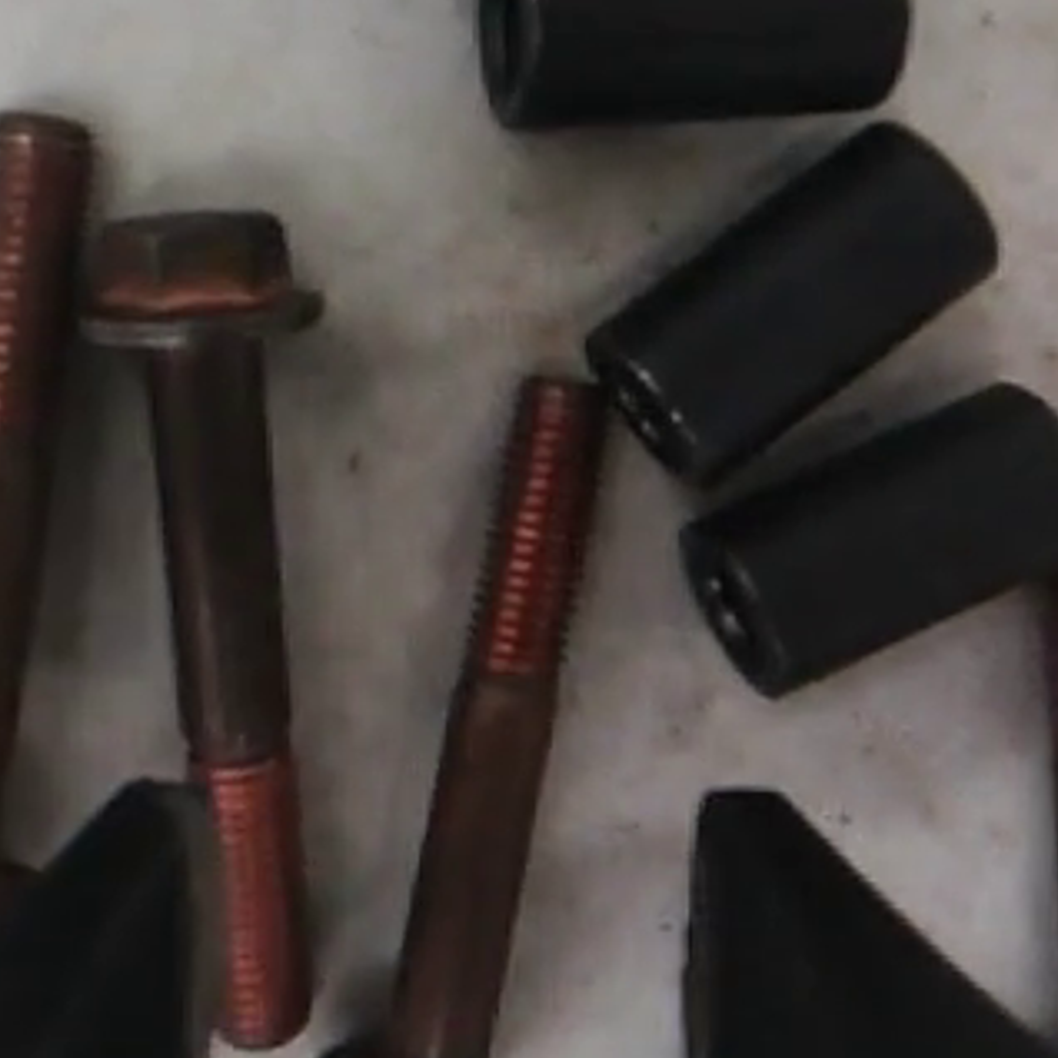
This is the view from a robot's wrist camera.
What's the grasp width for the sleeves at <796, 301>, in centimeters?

Around 1.6 cm, I'd say.

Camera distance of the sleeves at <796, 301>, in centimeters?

Close to 13.1 cm.

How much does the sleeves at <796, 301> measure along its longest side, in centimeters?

I'd say 3.3 cm.

